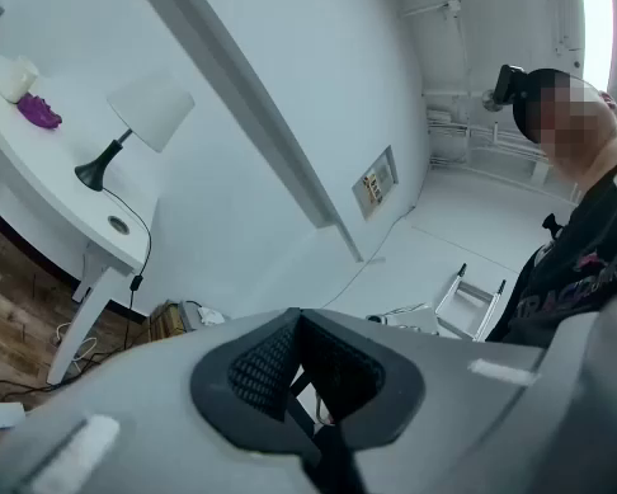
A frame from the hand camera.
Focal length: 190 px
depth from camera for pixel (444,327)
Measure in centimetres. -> 124.9
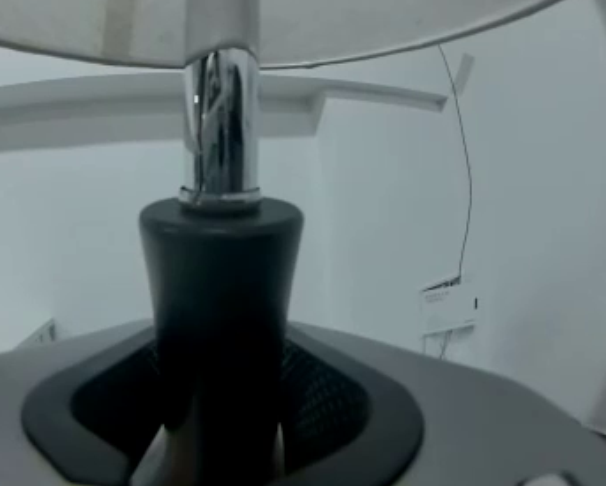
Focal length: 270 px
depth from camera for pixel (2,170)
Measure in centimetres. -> 45.3
